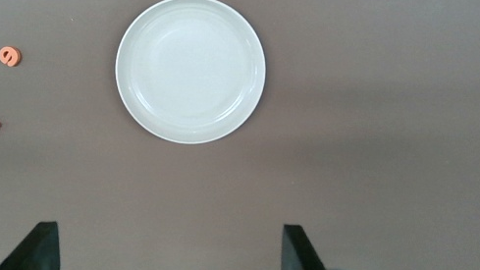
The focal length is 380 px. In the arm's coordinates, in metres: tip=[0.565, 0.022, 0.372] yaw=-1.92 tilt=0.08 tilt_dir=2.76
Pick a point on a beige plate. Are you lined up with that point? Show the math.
Beige plate: pixel (191, 69)
Spot straight below the gripper: (189, 86)
Error right in the image: about 0.004 m
Error up in the image: about 0.023 m
Image right, in the arm's axes = (cos(yaw), sin(yaw)) = (cos(-1.92), sin(-1.92)) = (-0.342, -0.940)
Image up, in the arm's axes = (-sin(yaw), cos(yaw)) = (0.940, -0.342)
Move = error right * image right + error up * image up = 0.004 * (-0.342, -0.940) + 0.023 * (0.940, -0.342) = (0.020, -0.012) m
Target = tip + move = (0.565, 0.022) + (0.020, -0.012) = (0.585, 0.010) m
Length of the move = sqrt(0.020^2 + (-0.012)^2) = 0.023 m
Lined up (within 0.02 m)? 0.023 >= 0.02, so no
